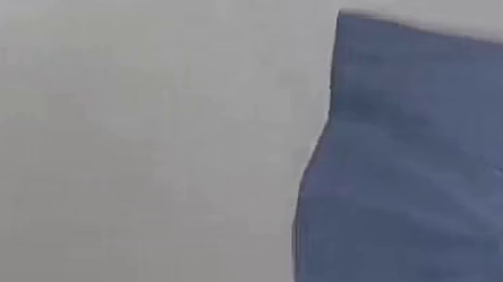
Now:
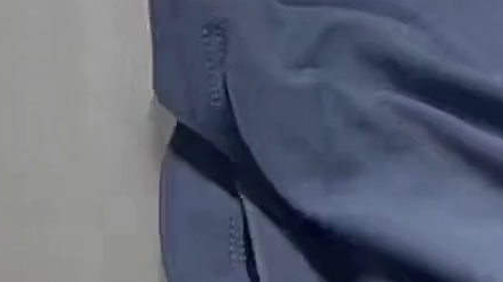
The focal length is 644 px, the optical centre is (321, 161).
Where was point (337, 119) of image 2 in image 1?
[389, 168]
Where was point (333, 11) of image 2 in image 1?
[385, 123]
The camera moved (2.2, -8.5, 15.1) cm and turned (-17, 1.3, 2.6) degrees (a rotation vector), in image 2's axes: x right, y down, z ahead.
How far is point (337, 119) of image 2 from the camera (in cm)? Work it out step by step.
Match in image 1: (389, 168)
Lens distortion: small
Without the rotation = (389, 168) rotated by (17, -1.3, -2.6) degrees = (373, -31)
Disparity in y = -31 − 119 = -150 px
Pixels from centre = -31 − 161 = -192 px
Depth = (focal length × move down − pixels from centre × move ahead) ÷ disparity = (644 × (-8.5) − (-192) × 15.1) ÷ (-150) = (-5474 − (-2899.2)) ÷ (-150) = -2574.8 ÷ (-150) = 17.2 cm
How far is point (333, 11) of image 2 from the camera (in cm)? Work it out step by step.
Match in image 1: (385, 123)
Lens distortion: small
Without the rotation = (385, 123) rotated by (17, -1.3, -2.6) degrees = (367, -81)
Disparity in y = -81 − 11 = -92 px
Pixels from centre = -81 − 161 = -242 px
Depth = (focal length × move down − pixels from centre × move ahead) ÷ disparity = (644 × (-8.5) − (-242) × 15.1) ÷ (-92) = (-5474 − (-3654.2)) ÷ (-92) = -1819.8 ÷ (-92) = 19.8 cm
